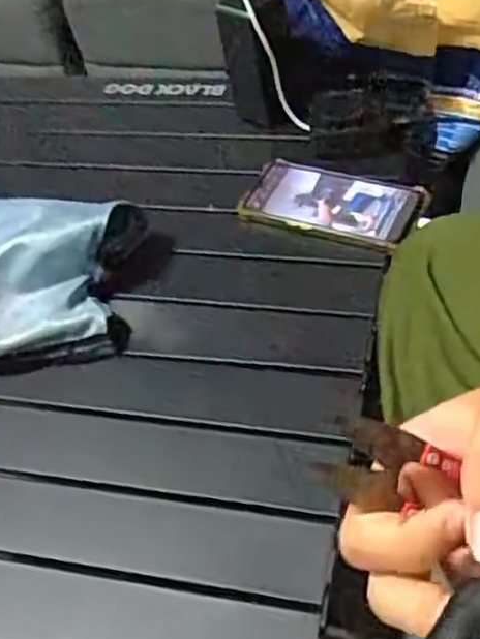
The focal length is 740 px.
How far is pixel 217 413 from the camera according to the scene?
0.560 meters

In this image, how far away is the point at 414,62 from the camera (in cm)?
77.9

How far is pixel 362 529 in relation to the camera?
0.227 meters

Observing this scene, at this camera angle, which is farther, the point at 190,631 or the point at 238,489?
the point at 238,489

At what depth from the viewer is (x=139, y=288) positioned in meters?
0.660

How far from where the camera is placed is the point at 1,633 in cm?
48.3

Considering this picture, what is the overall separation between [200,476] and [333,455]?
95 mm

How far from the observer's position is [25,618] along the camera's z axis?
48.6cm

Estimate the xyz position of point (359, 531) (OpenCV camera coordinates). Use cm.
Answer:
(3.8, 6.6, 22.8)

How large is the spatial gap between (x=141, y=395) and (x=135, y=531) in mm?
113

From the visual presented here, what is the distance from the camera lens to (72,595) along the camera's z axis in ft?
1.603

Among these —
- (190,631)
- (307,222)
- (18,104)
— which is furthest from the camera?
(18,104)

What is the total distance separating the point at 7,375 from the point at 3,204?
0.648 ft

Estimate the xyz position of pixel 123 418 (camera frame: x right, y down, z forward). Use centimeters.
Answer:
(-8.7, 7.5, 57.2)

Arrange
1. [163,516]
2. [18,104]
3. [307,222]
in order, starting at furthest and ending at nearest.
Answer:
[18,104] → [307,222] → [163,516]

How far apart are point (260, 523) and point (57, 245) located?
28.4 cm

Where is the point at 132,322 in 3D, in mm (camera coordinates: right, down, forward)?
(-89, 2, 634)

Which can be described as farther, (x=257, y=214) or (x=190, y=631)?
(x=257, y=214)

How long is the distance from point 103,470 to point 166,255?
0.670ft

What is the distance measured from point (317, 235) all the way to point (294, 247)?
23mm

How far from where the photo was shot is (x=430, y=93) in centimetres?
78.8

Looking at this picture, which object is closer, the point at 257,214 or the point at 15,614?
the point at 15,614

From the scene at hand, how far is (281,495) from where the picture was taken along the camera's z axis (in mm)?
505
